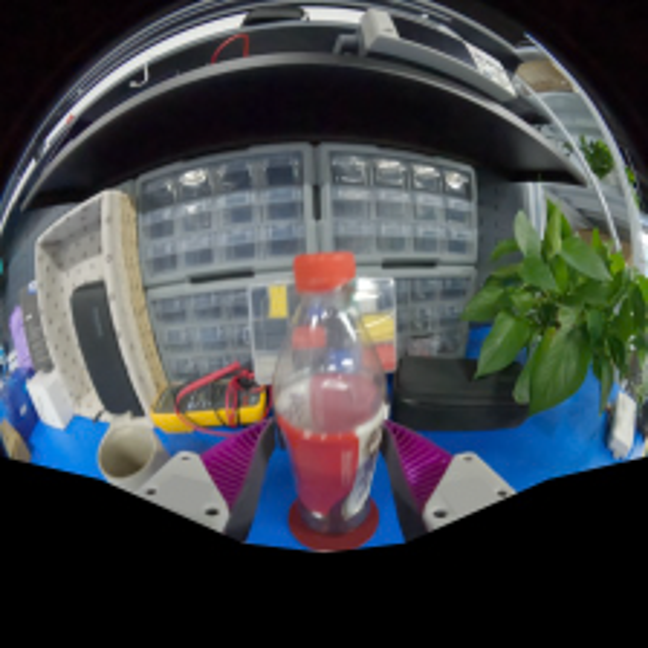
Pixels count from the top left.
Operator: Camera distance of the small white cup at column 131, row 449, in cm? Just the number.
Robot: 16.4
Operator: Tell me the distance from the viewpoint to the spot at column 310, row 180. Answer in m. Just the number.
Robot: 0.306
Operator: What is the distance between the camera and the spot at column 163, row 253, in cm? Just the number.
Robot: 30.5
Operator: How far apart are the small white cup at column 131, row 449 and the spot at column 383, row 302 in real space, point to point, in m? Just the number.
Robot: 0.350
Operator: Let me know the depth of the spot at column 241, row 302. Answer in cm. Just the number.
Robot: 34.7
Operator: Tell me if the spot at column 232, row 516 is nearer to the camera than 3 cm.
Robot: no
